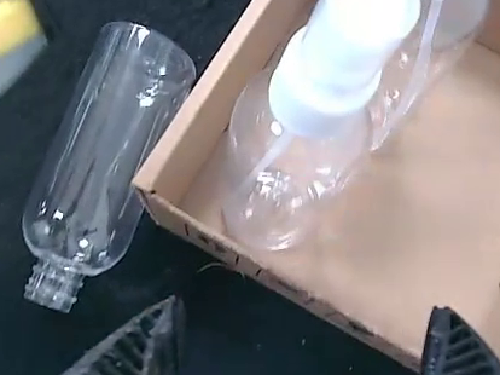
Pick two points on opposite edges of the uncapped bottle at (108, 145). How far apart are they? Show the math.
Actual size ≈ 11.5 cm
Edges: (45, 307), (154, 30)
Size in pixels = √((154 - 45)² + (307 - 30)²) = 298 px
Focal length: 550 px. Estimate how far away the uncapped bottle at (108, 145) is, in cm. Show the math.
Distance = focal length × actual size / size in pixels = 550 × 11.5 / 298 = 21.2 cm
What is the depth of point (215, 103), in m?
0.21
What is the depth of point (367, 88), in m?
0.13
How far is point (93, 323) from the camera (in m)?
0.23
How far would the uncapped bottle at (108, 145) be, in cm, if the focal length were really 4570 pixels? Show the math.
Distance = focal length × actual size / size in pixels = 4570 × 11.5 / 298 = 176.4 cm
